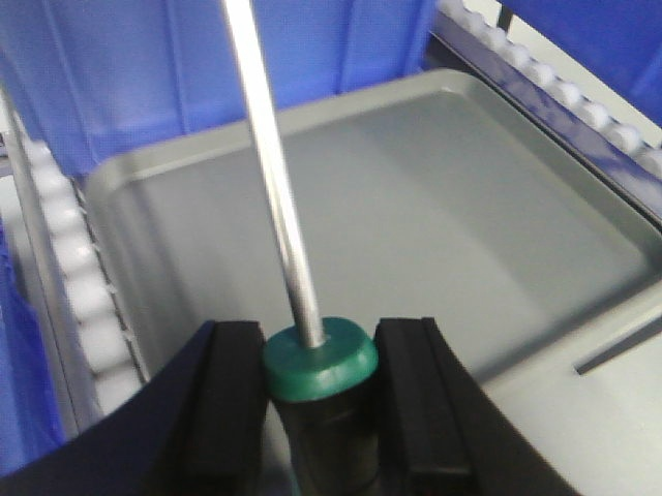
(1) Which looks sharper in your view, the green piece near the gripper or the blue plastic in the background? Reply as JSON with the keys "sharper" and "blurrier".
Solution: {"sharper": "green piece", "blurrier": "blue plastic"}
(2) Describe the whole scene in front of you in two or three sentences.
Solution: A pale rod with a green piece at its base rises from between dark gripper fingers at the bottom of the view. Behind it is a shallow grey tray that looks empty, with rows of white rollers on either side. Blue plastic bins or panels are visible along the top and left edges.
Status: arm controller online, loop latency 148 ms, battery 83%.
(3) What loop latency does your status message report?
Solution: 148 ms
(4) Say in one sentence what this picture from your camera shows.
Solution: It shows a pale rod with a green base between dark gripper fingers, in front of a grey tray flanked by white rollers and blue plastic.
(5) Find the distance between pixel column 647, row 433 and the camera. In cm, please.
Solution: 29.4
